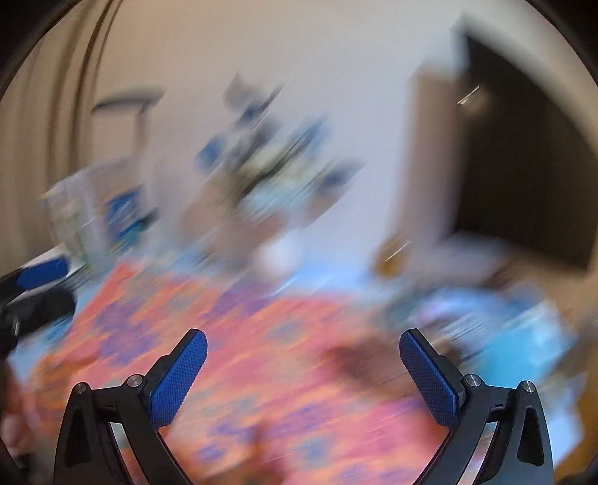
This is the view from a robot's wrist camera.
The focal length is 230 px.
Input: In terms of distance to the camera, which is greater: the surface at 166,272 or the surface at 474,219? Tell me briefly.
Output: The surface at 166,272 lies farther out.
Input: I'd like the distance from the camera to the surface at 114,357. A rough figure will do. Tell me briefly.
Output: I'd estimate 10 in.
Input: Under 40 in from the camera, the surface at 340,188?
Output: yes
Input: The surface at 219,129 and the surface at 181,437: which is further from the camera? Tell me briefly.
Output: I'd go with the surface at 219,129.
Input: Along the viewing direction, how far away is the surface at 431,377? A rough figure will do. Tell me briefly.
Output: Depth: 3 in.
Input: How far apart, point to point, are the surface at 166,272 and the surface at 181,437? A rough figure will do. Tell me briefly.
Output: My estimate is 16 in.
